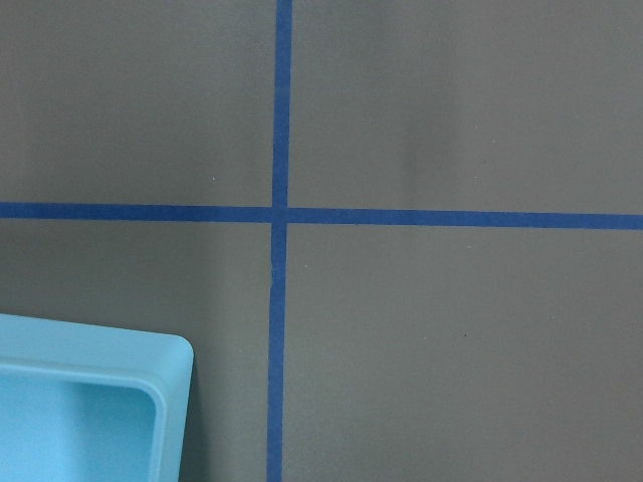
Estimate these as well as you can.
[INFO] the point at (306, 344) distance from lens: 30 cm.
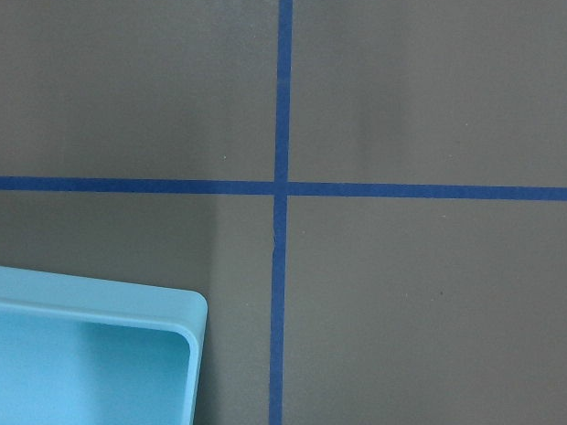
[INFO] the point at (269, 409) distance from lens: 33 cm.
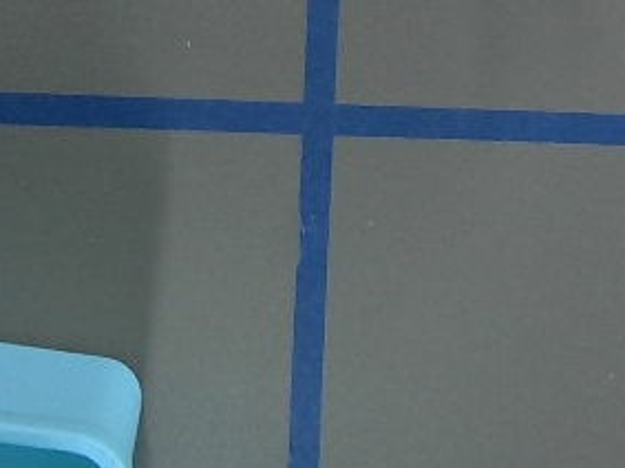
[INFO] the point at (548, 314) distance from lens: 33 cm.
